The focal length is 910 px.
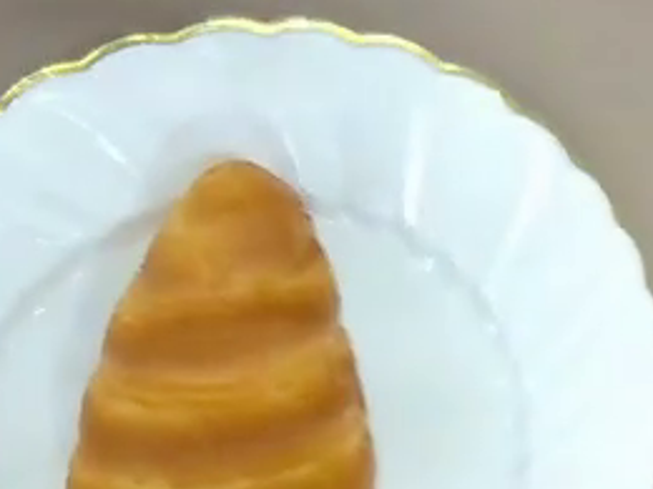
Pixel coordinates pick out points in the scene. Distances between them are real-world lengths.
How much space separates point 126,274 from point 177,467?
0.151ft

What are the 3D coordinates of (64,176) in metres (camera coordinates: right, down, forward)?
(-0.055, -0.015, 0.187)

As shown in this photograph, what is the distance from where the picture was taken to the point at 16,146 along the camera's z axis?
18.1cm

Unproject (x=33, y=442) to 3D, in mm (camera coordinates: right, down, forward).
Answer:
(-68, 46, 202)

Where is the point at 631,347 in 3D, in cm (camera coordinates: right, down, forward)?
(7.9, 2.5, 22.6)

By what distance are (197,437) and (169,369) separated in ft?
0.05

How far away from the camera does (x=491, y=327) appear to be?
22.0cm

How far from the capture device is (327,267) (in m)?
0.19

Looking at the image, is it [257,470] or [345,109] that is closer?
[257,470]

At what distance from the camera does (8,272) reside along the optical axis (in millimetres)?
190

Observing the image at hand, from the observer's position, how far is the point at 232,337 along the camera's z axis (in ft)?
0.59

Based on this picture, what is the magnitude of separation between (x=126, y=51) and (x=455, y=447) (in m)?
0.13

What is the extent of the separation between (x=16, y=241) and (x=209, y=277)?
0.04m

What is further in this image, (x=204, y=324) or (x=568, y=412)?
(x=568, y=412)

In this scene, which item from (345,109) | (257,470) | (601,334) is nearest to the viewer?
(257,470)

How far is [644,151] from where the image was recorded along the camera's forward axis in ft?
0.75

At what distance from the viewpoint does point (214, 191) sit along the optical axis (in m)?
0.18

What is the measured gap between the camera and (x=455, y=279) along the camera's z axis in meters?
0.21

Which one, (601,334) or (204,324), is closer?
(204,324)

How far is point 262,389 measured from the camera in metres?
0.18

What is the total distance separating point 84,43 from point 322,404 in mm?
93

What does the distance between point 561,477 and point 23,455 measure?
5.47 inches

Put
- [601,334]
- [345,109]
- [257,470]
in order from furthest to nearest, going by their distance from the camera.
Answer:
[601,334] > [345,109] > [257,470]
